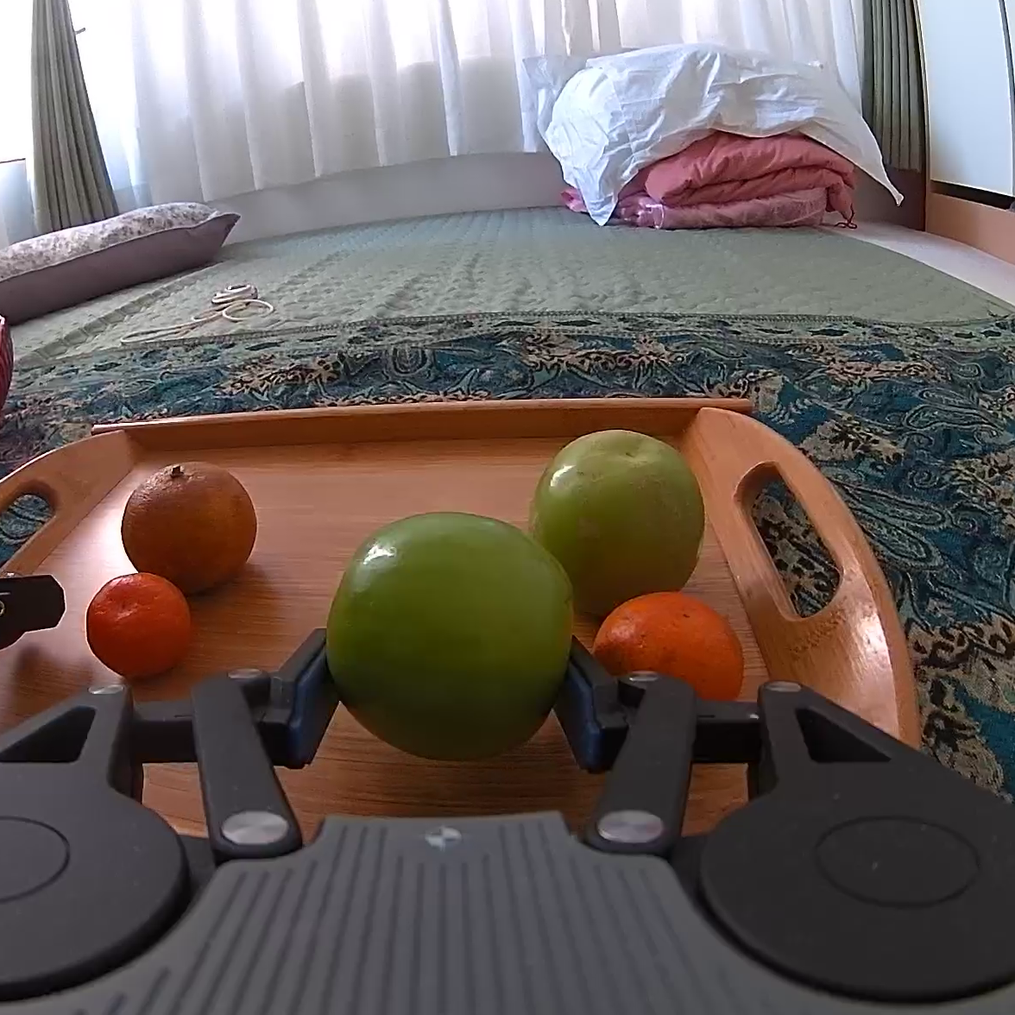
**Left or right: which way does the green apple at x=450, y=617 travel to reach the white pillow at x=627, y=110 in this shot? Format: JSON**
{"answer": "right"}

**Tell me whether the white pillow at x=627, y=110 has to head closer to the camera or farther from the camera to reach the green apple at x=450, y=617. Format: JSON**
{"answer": "closer"}

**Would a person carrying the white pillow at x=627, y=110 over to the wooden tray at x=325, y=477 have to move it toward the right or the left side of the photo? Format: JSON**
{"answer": "left"}

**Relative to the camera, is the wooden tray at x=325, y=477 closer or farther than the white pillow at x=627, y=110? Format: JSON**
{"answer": "closer"}

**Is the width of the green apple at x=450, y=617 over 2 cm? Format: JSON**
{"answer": true}

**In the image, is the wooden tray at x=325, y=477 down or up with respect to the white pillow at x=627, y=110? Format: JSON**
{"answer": "down"}

